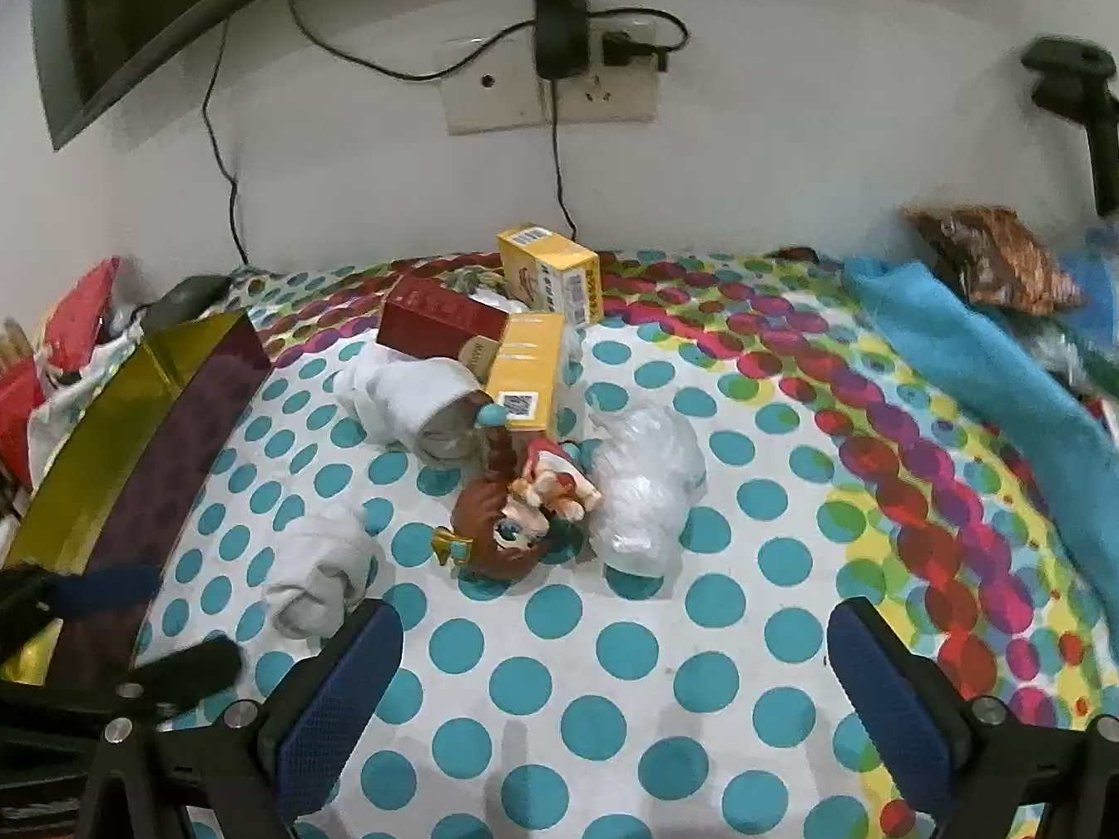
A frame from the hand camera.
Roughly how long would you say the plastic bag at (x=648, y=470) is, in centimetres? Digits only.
7.2

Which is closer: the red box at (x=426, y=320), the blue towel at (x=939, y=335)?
red box

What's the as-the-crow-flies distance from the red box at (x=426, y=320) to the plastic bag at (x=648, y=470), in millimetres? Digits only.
131

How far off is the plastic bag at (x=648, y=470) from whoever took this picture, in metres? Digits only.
0.203

